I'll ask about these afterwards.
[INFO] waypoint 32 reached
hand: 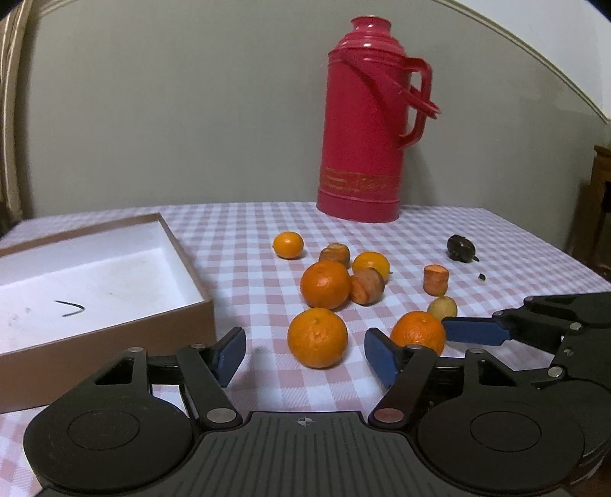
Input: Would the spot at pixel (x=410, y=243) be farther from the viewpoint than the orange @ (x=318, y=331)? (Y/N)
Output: Y
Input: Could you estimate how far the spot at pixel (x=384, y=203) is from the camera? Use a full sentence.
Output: From the viewpoint of this photo, the spot at pixel (x=384, y=203) is 450 millimetres away.
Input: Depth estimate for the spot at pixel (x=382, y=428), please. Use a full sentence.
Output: In camera coordinates, the spot at pixel (x=382, y=428) has a depth of 57 millimetres.
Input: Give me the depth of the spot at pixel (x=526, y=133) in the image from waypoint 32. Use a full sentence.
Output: The spot at pixel (x=526, y=133) in the image from waypoint 32 lies at roughly 597 millimetres from the camera.
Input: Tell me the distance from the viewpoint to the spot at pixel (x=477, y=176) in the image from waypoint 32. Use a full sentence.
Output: From where the picture was taken, the spot at pixel (x=477, y=176) in the image from waypoint 32 is about 628 millimetres away.
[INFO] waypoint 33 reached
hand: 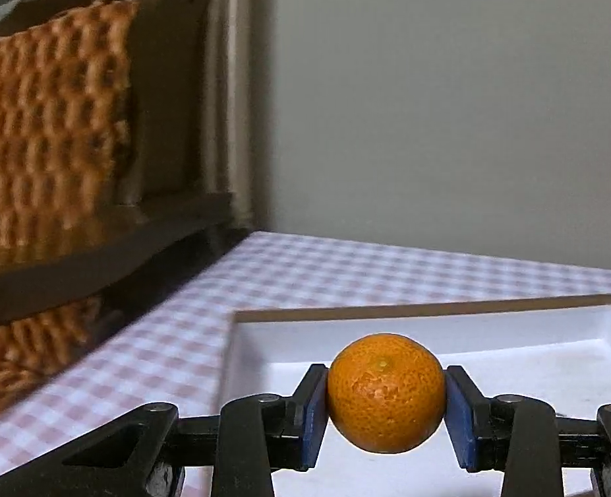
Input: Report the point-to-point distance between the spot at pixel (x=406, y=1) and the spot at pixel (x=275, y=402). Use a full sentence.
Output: The vector from the spot at pixel (x=406, y=1) to the spot at pixel (x=275, y=402) has a length of 629 millimetres.
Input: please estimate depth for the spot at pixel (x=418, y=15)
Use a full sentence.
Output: The range from the camera to the spot at pixel (x=418, y=15) is 599 millimetres.
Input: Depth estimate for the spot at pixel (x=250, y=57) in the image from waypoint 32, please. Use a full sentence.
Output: The camera is separated from the spot at pixel (x=250, y=57) in the image from waypoint 32 by 434 millimetres.
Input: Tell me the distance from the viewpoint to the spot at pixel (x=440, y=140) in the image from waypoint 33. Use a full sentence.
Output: The spot at pixel (x=440, y=140) in the image from waypoint 33 appears at a camera distance of 637 millimetres.
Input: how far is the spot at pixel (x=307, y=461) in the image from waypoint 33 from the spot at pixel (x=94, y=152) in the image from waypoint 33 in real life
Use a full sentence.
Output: The spot at pixel (x=94, y=152) in the image from waypoint 33 and the spot at pixel (x=307, y=461) in the image from waypoint 33 sit about 579 millimetres from each other.
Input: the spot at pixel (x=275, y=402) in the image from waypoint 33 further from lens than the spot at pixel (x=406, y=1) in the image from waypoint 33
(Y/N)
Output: N
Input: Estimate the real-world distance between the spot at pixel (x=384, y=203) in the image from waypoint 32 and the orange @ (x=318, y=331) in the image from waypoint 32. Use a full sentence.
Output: The estimated distance from the orange @ (x=318, y=331) in the image from waypoint 32 to the spot at pixel (x=384, y=203) in the image from waypoint 32 is 339 millimetres.
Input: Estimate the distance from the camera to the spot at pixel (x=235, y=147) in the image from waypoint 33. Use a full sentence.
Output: The spot at pixel (x=235, y=147) in the image from waypoint 33 has a depth from the camera of 701 millimetres.
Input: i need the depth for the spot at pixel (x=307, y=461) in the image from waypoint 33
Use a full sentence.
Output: The estimated depth of the spot at pixel (x=307, y=461) in the image from waypoint 33 from the camera is 104 millimetres.
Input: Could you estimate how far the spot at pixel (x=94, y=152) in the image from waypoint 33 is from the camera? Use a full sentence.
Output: Seen from the camera, the spot at pixel (x=94, y=152) in the image from waypoint 33 lies at a depth of 586 millimetres.
